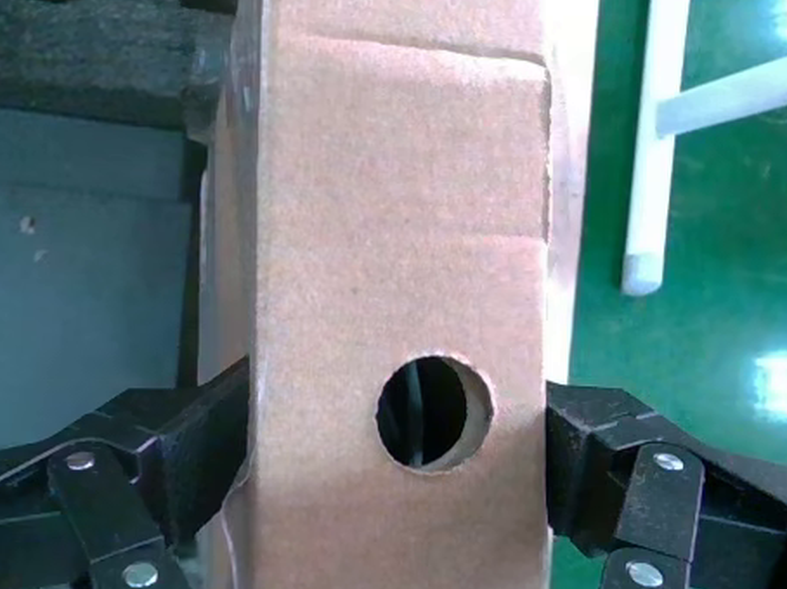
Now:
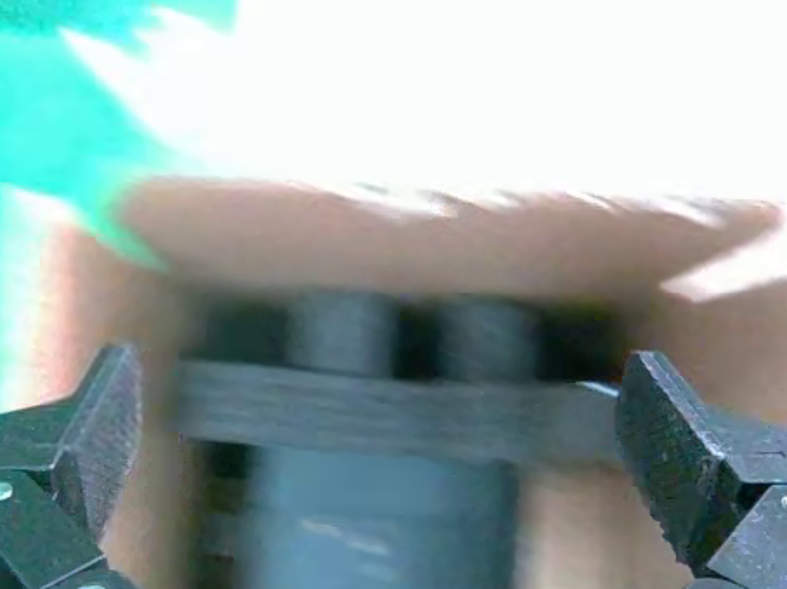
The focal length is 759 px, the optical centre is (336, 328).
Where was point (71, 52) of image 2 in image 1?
out of view
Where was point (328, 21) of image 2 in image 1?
out of view
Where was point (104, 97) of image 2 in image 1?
out of view
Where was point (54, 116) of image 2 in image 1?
out of view
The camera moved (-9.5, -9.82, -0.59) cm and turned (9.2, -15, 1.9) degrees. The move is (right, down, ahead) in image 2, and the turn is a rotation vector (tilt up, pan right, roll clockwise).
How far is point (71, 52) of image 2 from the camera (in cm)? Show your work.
Same point in image 1: out of view, so can't triangulate
Estimated depth: about 46.0 cm
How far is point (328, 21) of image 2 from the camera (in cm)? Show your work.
Same point in image 1: out of view, so can't triangulate
Estimated depth: about 45.8 cm
